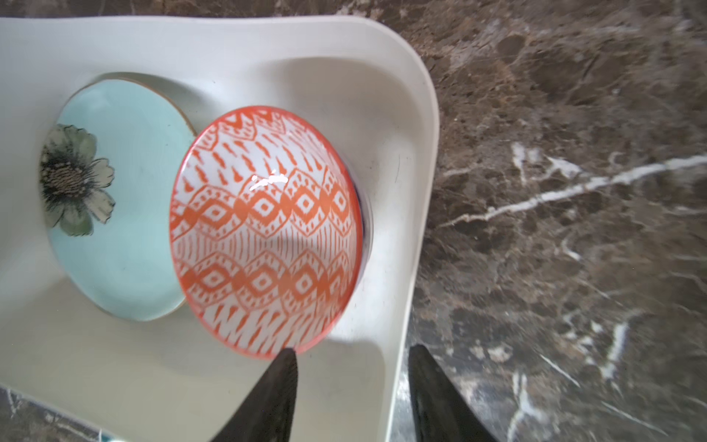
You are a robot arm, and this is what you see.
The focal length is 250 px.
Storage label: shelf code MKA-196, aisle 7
depth check: the point at (443, 408) vs the red-white patterned bowl at (268, 229), which is farther the red-white patterned bowl at (268, 229)
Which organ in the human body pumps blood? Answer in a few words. the heart
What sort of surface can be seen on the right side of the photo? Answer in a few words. dark brown marble-look surface with pale veins
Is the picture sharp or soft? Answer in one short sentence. The picture is a little soft and blurry.
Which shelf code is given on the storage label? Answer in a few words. MKA-196
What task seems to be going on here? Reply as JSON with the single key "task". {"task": "picking up or placing dishes in a white container"}
